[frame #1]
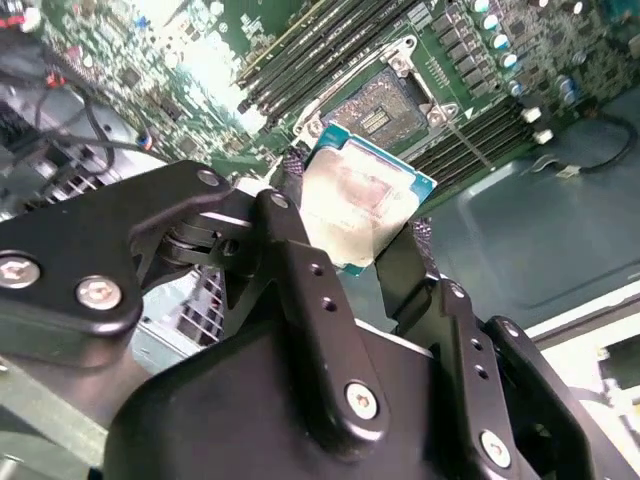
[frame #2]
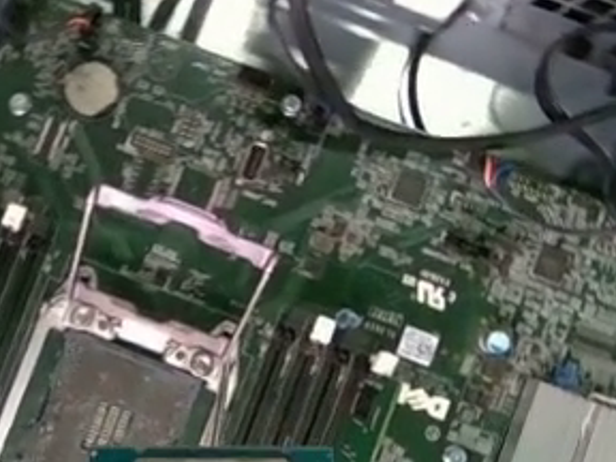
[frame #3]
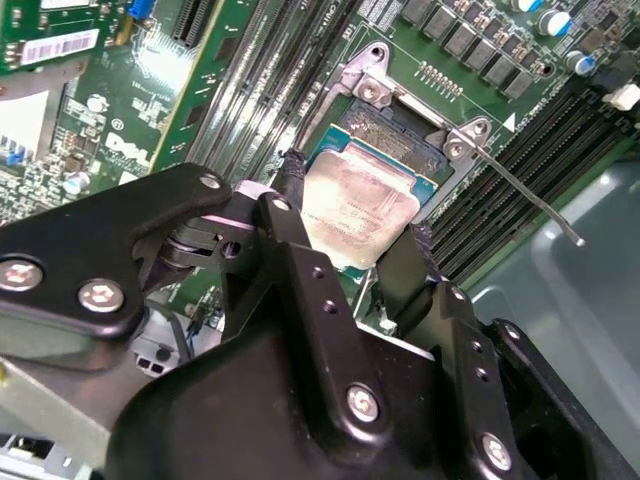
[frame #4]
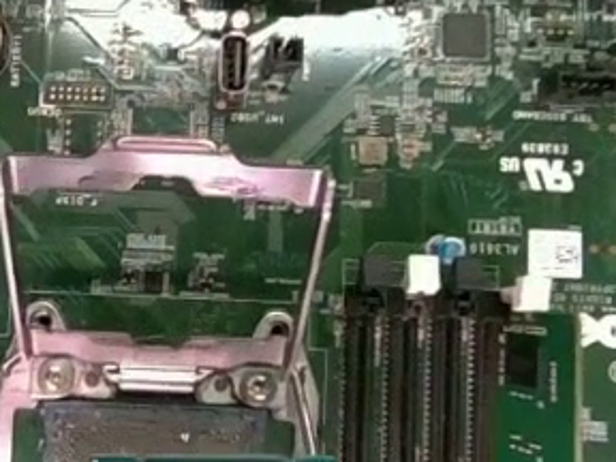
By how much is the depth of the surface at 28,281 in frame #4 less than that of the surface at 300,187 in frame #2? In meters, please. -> 0.124 meters
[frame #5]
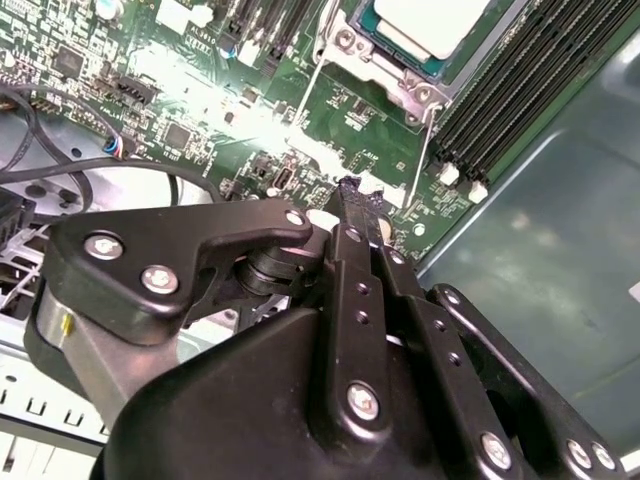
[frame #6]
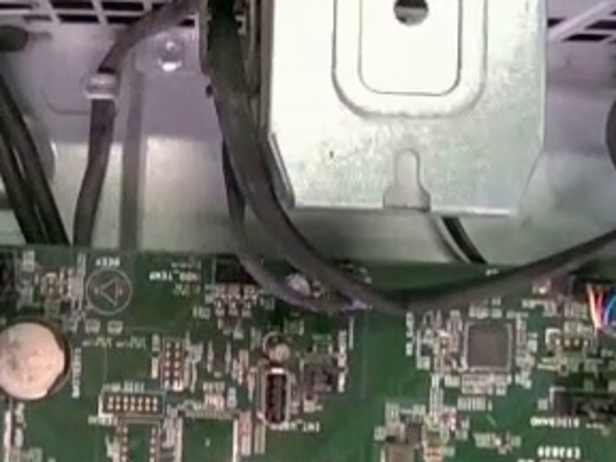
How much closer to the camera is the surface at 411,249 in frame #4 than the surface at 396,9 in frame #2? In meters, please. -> 0.035 meters
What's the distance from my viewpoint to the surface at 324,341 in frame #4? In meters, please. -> Approx. 0.204 meters
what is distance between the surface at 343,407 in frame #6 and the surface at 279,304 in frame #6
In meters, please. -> Approx. 0.032 meters
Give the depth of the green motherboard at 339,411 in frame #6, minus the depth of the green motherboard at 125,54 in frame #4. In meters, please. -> 0.031 meters
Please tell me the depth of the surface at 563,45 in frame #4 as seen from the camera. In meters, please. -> Approx. 0.221 meters
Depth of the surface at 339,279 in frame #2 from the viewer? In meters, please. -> Approx. 0.318 meters
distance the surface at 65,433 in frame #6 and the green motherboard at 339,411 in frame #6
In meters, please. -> Approx. 0.073 meters
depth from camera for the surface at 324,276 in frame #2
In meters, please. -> Approx. 0.317 meters
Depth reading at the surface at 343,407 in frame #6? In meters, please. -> Approx. 0.233 meters
